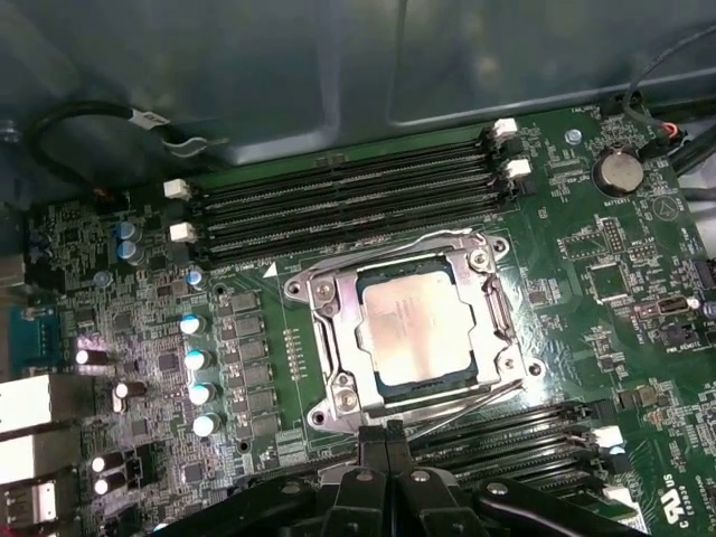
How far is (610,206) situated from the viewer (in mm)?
208

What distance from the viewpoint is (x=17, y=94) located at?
0.458ft

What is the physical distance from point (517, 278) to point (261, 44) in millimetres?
140

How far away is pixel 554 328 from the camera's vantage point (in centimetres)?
19.5

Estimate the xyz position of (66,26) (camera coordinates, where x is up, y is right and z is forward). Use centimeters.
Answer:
(6.9, -8.1, 12.3)

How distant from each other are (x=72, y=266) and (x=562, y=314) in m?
0.22

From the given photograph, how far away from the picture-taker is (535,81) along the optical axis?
0.20 meters

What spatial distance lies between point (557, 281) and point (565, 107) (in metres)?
0.09

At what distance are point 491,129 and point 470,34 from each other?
0.05 meters

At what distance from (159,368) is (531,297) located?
0.16m

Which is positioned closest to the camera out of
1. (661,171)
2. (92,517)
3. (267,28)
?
(267,28)

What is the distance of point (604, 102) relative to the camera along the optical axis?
8.60 inches

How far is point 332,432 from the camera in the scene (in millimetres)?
182

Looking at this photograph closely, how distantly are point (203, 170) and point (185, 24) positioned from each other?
82 millimetres

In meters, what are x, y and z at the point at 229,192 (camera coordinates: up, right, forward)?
(0.036, -0.057, 0.200)

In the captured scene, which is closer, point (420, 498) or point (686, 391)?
point (420, 498)

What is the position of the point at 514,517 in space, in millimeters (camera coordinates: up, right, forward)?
(-54, 35, 97)

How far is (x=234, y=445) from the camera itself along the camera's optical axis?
18.1 centimetres

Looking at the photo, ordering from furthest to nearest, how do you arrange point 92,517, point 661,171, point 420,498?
point 661,171, point 92,517, point 420,498

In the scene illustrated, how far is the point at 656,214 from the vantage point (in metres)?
0.21

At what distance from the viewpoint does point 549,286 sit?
199 mm

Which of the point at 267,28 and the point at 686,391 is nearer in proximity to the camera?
the point at 267,28

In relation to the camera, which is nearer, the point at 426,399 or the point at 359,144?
the point at 426,399
